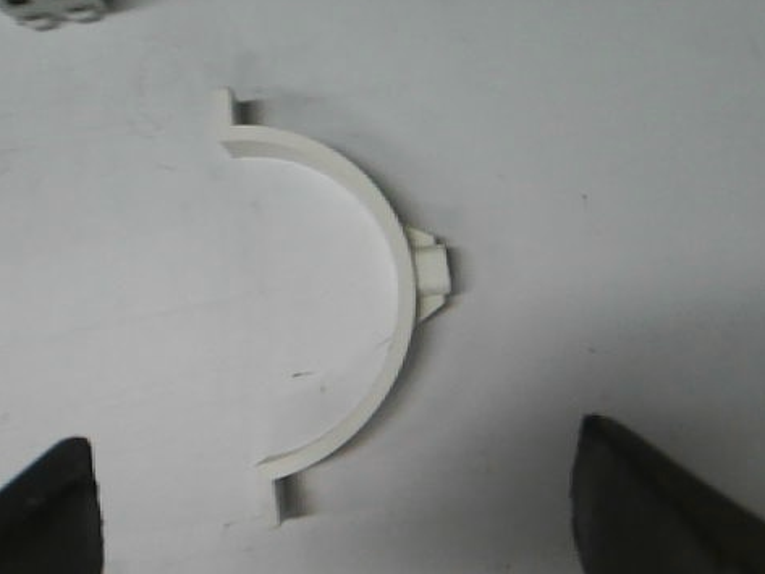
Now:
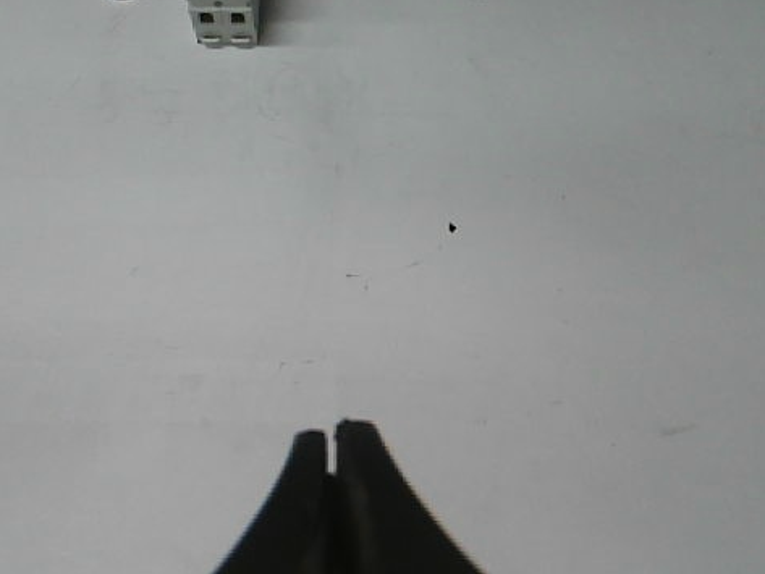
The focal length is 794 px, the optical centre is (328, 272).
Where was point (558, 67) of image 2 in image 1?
out of view
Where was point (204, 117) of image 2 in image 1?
[54, 151]
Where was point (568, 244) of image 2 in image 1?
[599, 278]
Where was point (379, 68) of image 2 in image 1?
[291, 22]
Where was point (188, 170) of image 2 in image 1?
[48, 243]
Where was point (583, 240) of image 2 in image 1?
[619, 266]
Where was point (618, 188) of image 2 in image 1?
[665, 170]
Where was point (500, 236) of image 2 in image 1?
[500, 280]
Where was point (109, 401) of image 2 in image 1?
out of view
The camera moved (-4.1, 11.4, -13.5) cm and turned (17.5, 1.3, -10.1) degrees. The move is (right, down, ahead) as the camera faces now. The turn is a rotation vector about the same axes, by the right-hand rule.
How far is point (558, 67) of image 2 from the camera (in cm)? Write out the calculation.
In image 1: out of view, so can't triangulate
Estimated depth ≈ 45.0 cm
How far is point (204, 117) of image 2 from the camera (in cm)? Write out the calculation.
In image 1: (54, 151)
Lens distortion: small
Corrected for the turn = (54, 151) rotated by (-17.5, -1.3, 10.1) degrees = (40, 346)
Shift in y = 346 - 117 = 229 px
Pixels from centre = 346 - 272 = 74 px
Depth = (focal length * move down - pixels from centre * move ahead) / shift = (794 * 11.4 - 74 * (-13.5)) / 229 = (9051.6 - (-999)) / 229 = 10050.6 / 229 = 43.9 cm
